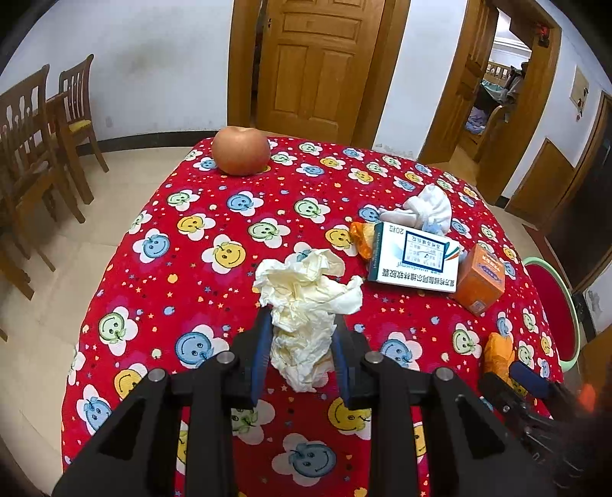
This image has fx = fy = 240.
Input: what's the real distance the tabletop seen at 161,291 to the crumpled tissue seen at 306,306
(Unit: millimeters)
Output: 129 mm
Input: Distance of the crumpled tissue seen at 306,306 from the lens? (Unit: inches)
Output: 4.1 in
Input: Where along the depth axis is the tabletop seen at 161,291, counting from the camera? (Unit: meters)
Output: 0.162 m
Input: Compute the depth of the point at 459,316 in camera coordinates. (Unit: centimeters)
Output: 18.4 cm
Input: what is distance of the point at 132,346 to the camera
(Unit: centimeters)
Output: 12.7 cm
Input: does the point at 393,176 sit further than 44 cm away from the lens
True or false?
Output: False
